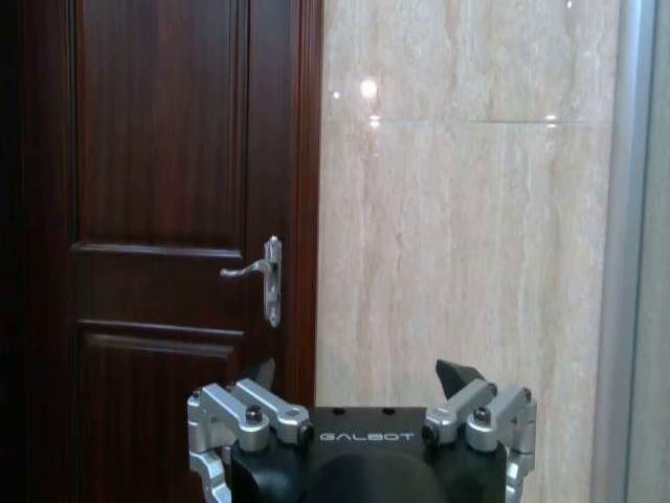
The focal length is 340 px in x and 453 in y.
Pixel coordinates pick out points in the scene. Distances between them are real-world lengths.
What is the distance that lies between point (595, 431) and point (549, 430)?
0.07 m

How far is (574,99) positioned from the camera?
1.939 feet

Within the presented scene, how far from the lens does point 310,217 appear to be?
62.6 cm

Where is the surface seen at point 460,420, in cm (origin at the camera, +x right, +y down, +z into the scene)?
(4.8, 4.9, 13.4)

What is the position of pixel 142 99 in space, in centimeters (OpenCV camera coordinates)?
(-45.7, -27.2, 78.4)

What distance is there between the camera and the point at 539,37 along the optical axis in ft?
1.94

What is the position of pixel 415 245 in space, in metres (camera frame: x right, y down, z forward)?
(0.140, -0.014, 0.629)

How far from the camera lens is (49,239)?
0.82m

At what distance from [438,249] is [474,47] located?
277 millimetres

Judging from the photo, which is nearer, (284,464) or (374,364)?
(284,464)

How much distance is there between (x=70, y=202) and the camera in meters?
0.81

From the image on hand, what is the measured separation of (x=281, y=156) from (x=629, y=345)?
27.35 inches

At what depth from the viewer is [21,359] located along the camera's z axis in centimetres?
82.2

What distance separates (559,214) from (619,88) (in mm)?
181

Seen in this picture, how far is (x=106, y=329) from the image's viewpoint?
2.666 ft

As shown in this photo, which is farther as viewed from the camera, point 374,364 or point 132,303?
point 132,303

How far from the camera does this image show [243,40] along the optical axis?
75.1 centimetres

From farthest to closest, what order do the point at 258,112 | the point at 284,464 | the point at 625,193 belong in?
the point at 258,112 > the point at 625,193 > the point at 284,464

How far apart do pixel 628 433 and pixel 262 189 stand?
76.1cm

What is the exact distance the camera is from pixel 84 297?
0.82 meters

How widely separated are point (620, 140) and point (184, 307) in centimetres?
89.6

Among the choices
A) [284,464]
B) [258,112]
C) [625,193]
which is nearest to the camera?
[284,464]
